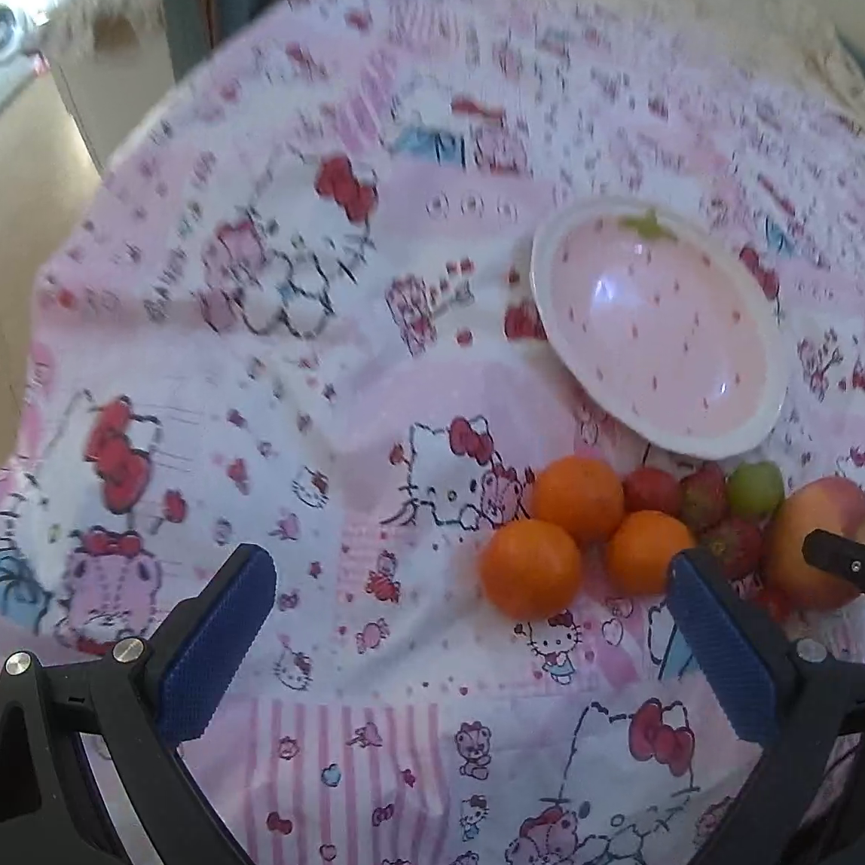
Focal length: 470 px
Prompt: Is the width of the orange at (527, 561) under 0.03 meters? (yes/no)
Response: no

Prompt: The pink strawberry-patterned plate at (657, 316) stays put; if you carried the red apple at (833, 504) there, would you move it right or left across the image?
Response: left

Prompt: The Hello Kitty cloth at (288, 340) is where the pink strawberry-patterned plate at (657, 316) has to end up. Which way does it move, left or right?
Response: left

